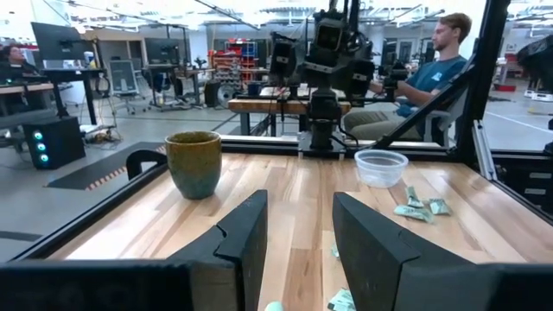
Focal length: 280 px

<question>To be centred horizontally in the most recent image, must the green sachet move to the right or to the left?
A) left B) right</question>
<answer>A)</answer>
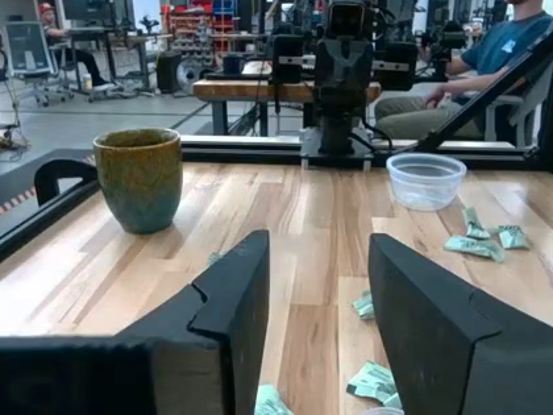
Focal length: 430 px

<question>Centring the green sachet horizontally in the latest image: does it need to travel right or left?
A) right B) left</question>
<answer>B)</answer>
